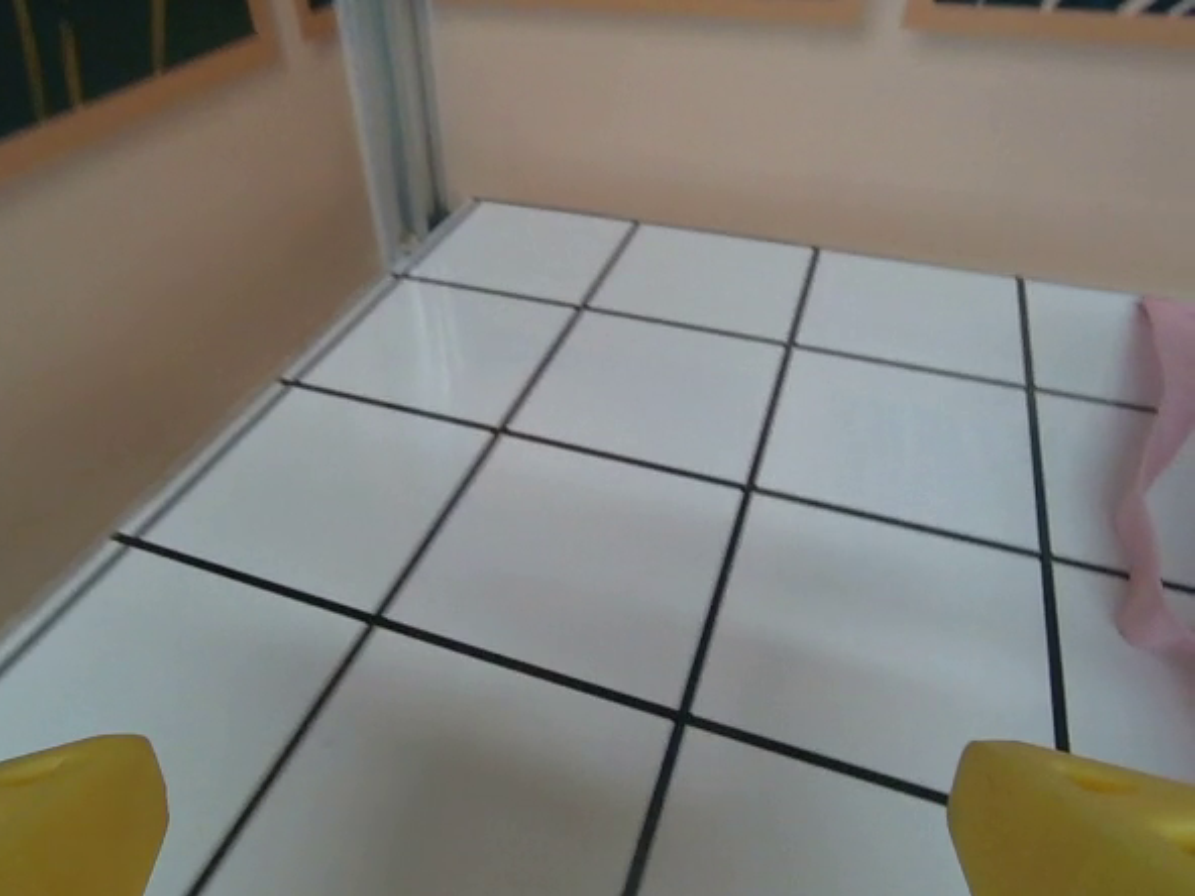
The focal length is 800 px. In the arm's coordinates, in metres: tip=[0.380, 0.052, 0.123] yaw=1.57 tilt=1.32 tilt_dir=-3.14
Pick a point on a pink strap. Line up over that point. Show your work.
Pink strap: pixel (1141, 529)
Where the gripper would land: below the picture
Offset right in the picture ≈ 0.198 m
Offset up in the picture ≈ 0.146 m
Picture right, in the arm's axes = (cos(yaw), sin(yaw)) = (cos(1.57), sin(1.57)) = (0.001, 1.000)
Picture up, in the arm's axes = (-sin(yaw), cos(yaw)) = (-1.000, 0.001)
Move = offset right × picture right + offset up × picture up = 0.198 × (0.001, 1.000) + 0.146 × (-1.000, 0.001) = (-0.146, 0.198) m
Target = tip + move = (0.380, 0.052) + (-0.146, 0.198) = (0.234, 0.250) m
Distance to move = √((-0.146)² + 0.198²) = 0.246 m
Lined up to begin with (within 0.02 m)? 0.246 ≥ 0.02, so no
